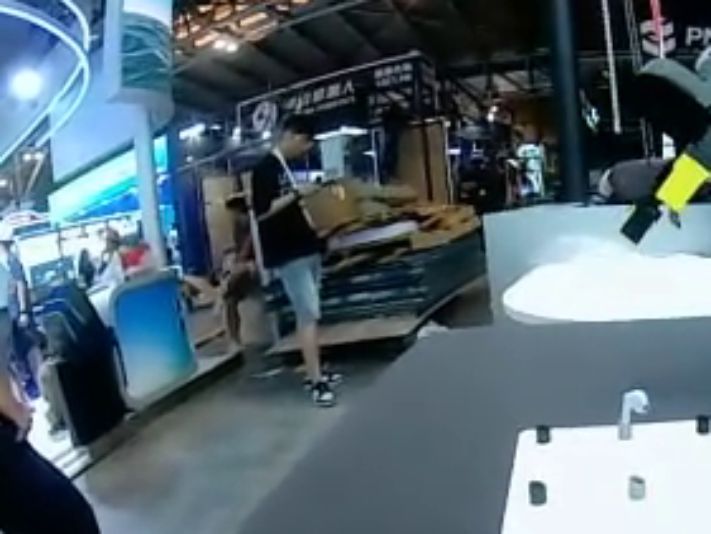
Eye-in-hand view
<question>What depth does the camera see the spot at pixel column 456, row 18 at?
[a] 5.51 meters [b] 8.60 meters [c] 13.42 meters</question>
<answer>a</answer>
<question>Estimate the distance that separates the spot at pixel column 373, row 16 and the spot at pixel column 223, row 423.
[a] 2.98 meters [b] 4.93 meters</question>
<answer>b</answer>
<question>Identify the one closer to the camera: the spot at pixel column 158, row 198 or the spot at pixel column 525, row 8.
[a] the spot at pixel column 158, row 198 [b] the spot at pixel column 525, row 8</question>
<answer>a</answer>
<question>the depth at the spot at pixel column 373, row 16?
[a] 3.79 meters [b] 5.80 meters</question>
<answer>b</answer>
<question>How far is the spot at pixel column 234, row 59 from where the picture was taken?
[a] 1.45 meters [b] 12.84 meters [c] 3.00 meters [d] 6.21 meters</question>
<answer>d</answer>
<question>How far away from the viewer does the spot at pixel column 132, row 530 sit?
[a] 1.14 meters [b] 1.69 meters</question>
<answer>b</answer>
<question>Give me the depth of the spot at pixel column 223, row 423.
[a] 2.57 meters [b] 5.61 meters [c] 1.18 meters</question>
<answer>a</answer>
